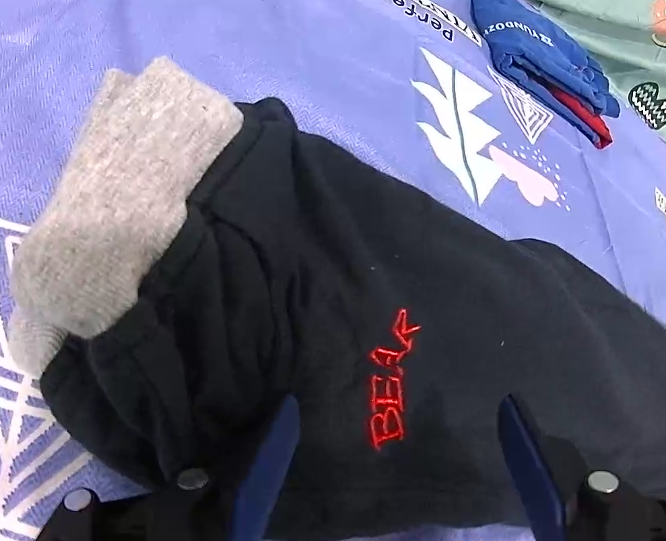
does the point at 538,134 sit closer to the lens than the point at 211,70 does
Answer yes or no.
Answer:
no
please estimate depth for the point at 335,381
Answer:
12.0 cm
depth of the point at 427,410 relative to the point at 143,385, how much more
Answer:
3.3 cm
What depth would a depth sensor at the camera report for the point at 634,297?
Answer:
34.0 cm
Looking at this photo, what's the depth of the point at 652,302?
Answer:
36.5 cm
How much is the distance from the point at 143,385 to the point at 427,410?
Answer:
8.6 cm
